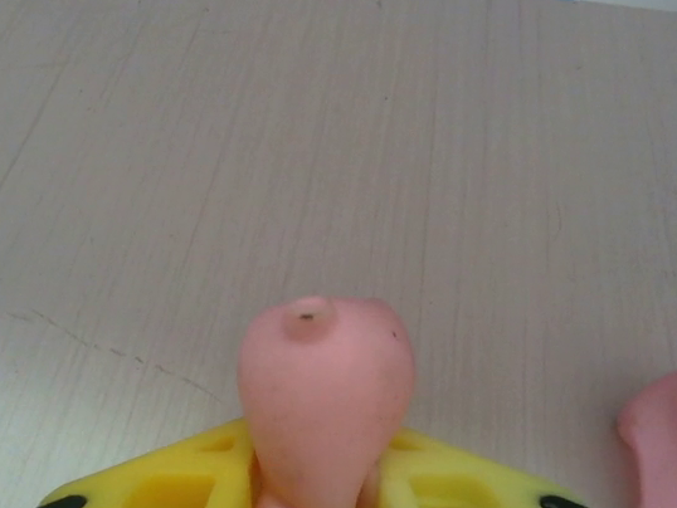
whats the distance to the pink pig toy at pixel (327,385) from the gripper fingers About 27 millimetres.
